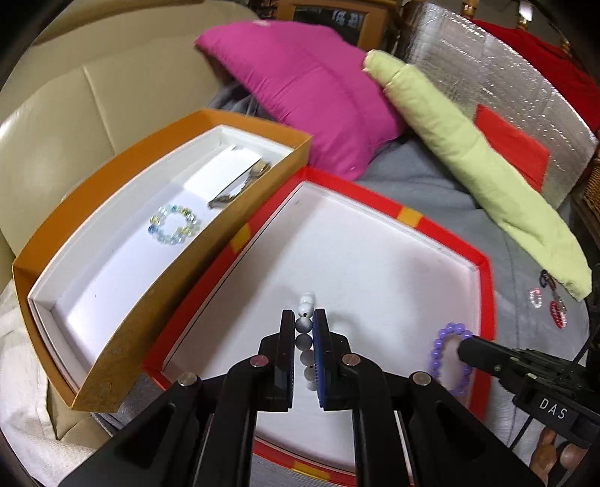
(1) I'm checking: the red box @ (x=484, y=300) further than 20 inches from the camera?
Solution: no
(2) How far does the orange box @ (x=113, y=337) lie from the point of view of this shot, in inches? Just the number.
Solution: 4.1
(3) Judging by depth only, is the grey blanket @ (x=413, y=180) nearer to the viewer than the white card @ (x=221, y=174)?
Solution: no
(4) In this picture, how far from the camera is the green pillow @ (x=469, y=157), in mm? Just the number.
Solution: 313
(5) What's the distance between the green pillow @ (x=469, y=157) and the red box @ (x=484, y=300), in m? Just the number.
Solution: 0.279
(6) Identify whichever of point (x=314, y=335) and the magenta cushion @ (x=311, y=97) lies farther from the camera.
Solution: magenta cushion @ (x=311, y=97)
